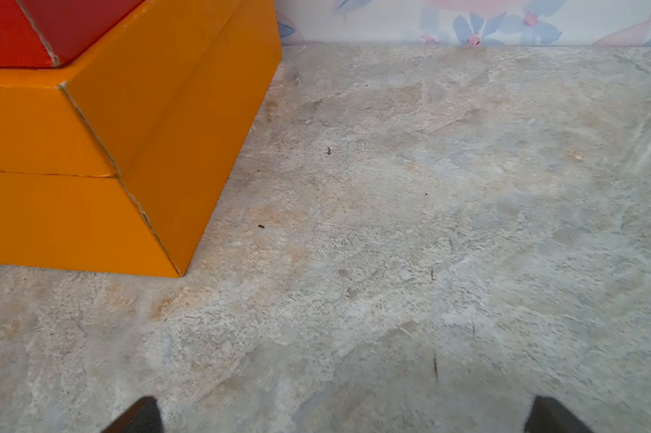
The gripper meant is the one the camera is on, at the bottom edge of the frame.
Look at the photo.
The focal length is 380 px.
> If I want the jaws centered on the bottom orange shoebox at pixel (54,168) vertically in the wrist view, how far up or down do I go? [inches]
up by 1.2
> left or right of the jaws: the bottom orange shoebox at pixel (54,168)
left
> how far is the bottom orange shoebox at pixel (54,168) in front of gripper along the direction its pointing
[inches] Number only.
3.2
